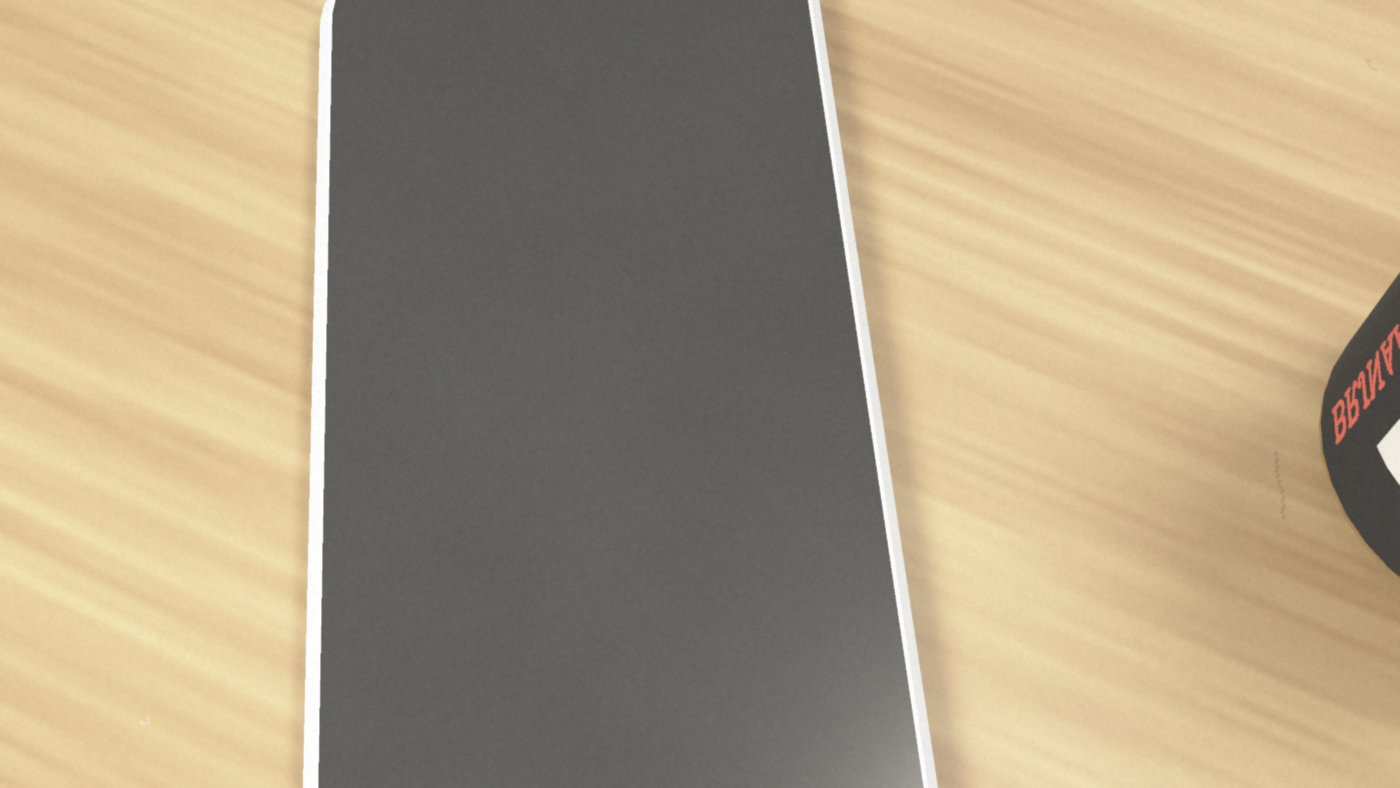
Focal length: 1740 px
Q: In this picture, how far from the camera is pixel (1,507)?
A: 23.2 centimetres.
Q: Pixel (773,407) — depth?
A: I'd say 23.4 centimetres.
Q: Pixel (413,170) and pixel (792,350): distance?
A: Approximately 6.1 centimetres.
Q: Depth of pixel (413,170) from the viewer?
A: Approximately 25.0 centimetres.
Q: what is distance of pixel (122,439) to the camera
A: About 23.7 centimetres from the camera.
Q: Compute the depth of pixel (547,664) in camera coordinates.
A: That's 21.6 centimetres.
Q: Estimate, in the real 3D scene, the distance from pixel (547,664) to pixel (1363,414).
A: Best guess: 10.9 centimetres.
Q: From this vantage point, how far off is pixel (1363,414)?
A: It's 22.4 centimetres away.
